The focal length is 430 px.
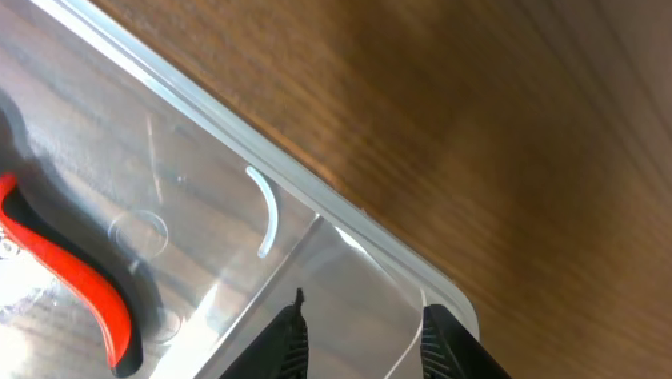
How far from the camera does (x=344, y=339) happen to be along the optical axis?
209mm

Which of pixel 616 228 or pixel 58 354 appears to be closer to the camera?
pixel 58 354

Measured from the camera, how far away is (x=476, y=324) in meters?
0.228

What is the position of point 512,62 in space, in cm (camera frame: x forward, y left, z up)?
(19.2, -8.1, 5.9)

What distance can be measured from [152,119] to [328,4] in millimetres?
79

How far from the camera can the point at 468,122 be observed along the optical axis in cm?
19.5

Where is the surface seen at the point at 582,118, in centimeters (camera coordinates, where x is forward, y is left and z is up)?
(21.1, -12.5, 3.6)

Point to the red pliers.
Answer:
[62, 263]

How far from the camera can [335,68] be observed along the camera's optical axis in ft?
0.569

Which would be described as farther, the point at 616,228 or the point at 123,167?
the point at 616,228

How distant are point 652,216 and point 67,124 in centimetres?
29.6

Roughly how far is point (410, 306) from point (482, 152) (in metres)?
0.083

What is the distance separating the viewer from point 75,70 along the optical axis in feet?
0.493

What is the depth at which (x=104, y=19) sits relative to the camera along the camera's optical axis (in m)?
0.148

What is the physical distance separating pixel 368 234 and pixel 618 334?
189mm

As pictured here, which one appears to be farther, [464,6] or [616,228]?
[616,228]

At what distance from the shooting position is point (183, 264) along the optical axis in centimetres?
17.8

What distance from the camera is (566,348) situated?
0.253 meters
